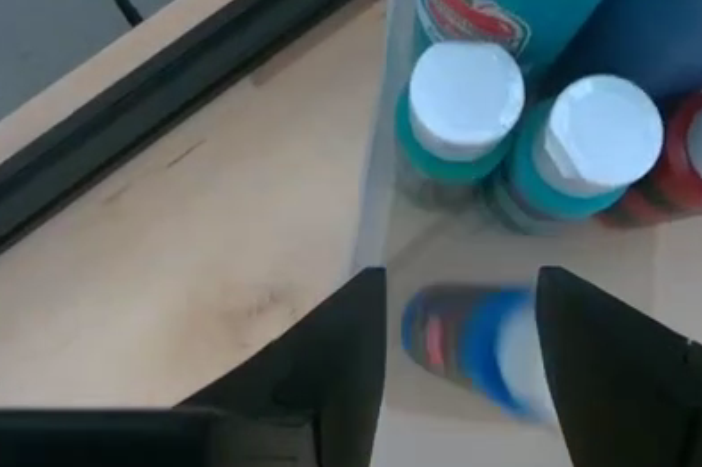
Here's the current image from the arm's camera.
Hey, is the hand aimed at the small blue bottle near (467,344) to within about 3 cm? No.
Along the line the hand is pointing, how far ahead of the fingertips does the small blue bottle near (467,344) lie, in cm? About 5.0 cm.
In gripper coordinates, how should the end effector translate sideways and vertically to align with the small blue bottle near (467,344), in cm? 0.4 cm right, 4.7 cm down.
